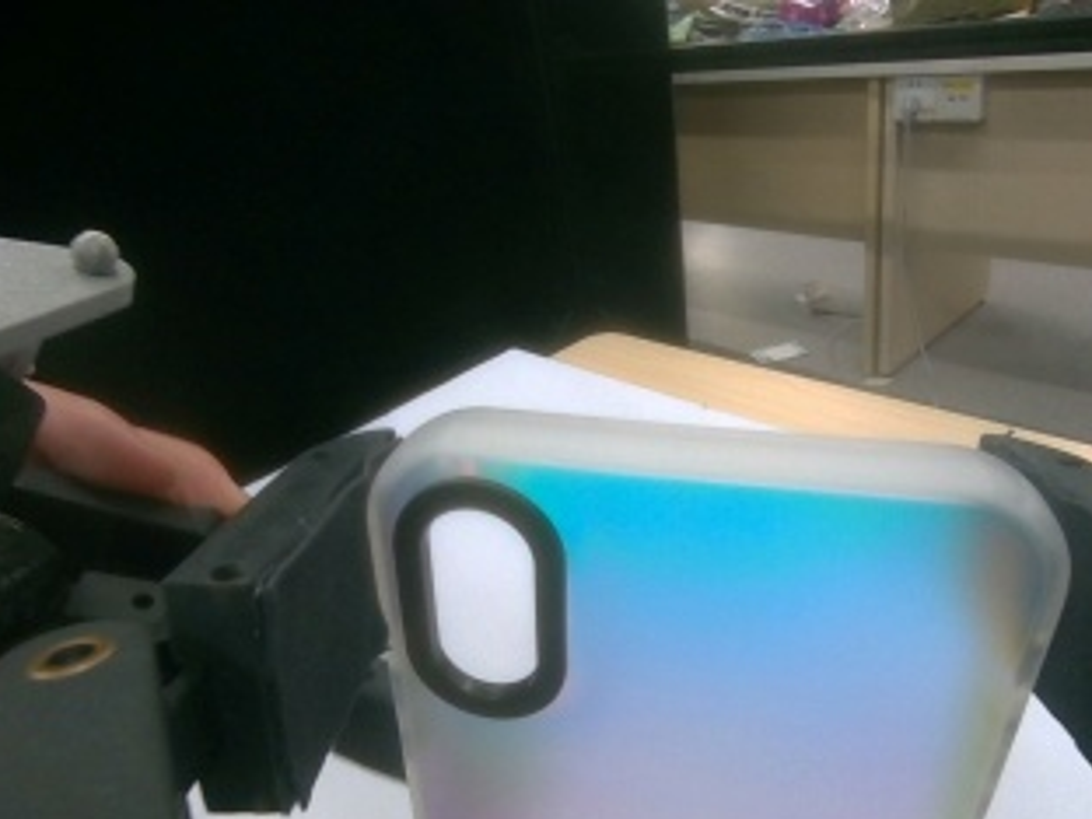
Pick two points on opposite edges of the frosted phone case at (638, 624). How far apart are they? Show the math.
Actual size ≈ 6.9 cm
Opposite edges: (390, 624), (1051, 624)
Apparent size = 1051 − 390 = 661 px
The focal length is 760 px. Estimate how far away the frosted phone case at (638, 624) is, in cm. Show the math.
Distance = focal length × actual size / apparent size = 760 × 6.9 / 661 = 7.9 cm
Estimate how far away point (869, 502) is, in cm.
7.2
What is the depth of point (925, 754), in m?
0.083
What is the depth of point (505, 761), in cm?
8.8
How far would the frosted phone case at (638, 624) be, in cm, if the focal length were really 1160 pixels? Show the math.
Distance = focal length × actual size / apparent size = 1160 × 6.9 / 661 = 12.1 cm
